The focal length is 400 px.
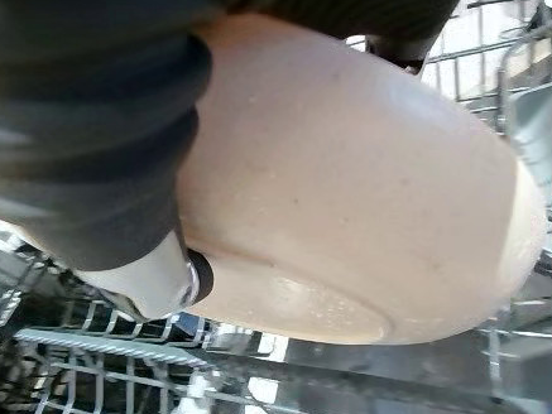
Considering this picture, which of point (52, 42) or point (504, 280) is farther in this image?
point (504, 280)

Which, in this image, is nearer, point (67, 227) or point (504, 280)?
point (67, 227)

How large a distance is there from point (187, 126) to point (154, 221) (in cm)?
1.9

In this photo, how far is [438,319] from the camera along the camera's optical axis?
12.3 centimetres

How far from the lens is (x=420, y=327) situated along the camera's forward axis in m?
0.126

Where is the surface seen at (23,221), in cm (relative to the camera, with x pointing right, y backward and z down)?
(-4.1, -6.3, 0.2)

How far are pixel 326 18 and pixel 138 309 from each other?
81mm

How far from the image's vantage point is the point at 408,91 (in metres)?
0.085

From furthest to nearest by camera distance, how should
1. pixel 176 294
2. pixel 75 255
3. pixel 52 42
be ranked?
1. pixel 176 294
2. pixel 75 255
3. pixel 52 42

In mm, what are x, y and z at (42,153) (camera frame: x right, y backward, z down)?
(-31, -53, -7)

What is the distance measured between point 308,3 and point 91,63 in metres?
0.047

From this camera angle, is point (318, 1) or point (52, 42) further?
point (318, 1)

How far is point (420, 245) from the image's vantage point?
0.100 m

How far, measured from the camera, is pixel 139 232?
74 mm

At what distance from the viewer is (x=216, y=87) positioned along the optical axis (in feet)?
0.267

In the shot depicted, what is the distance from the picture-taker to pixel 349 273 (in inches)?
4.00

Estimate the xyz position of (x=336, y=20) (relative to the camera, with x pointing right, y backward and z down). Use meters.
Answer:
(0.012, -0.088, -0.037)

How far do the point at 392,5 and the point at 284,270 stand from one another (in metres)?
0.061

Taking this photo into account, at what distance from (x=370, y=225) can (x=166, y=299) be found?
0.055 m

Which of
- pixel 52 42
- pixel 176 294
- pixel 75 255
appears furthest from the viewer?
pixel 176 294

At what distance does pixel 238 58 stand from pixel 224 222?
0.113ft

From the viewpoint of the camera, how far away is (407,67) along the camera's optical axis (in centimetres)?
11.1

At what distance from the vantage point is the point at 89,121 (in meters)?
0.053
